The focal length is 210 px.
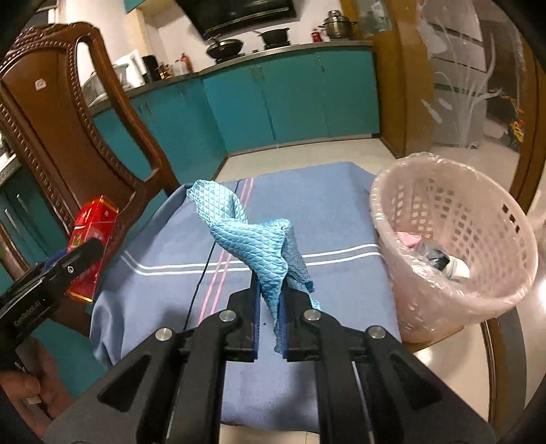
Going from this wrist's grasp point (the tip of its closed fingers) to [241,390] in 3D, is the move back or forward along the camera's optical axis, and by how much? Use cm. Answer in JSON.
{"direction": "forward", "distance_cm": 2.6}

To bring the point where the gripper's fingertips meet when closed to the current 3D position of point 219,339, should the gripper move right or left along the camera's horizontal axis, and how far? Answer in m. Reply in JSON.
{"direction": "left", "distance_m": 0.019}

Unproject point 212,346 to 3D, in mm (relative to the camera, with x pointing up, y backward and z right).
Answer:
(-41, -59, -19)

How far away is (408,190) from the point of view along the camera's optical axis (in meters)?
0.305

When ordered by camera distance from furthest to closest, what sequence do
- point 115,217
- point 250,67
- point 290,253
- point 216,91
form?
point 216,91
point 250,67
point 115,217
point 290,253

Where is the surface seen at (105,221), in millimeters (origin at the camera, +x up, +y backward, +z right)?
(0, -137, -139)

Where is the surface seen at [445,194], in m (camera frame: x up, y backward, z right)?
(0.051, -0.286, 0.325)

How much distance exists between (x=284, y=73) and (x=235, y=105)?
0.443m

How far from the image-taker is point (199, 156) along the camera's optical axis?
1.267 m

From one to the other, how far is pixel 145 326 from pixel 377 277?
0.311 metres

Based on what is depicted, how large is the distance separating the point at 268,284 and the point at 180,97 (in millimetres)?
1336

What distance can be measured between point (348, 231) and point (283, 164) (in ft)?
3.939

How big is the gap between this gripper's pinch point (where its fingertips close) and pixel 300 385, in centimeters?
11.8

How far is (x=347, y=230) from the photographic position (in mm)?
275

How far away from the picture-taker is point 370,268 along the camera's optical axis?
0.724 ft

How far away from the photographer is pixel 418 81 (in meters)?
0.639

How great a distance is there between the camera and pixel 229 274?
0.900 feet

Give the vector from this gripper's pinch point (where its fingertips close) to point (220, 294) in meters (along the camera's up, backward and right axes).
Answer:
(-0.057, -0.123, -0.065)

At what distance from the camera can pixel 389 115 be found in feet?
3.724

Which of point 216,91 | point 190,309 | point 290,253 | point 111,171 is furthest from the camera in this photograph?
point 216,91

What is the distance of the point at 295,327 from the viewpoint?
0.240ft

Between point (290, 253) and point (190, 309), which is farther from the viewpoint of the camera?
point (190, 309)

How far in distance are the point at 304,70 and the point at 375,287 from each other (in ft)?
4.865

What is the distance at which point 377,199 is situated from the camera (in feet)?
0.757

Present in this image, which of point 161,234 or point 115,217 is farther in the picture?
point 161,234

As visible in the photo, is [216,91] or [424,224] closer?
[424,224]

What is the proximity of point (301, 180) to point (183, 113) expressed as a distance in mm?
1068
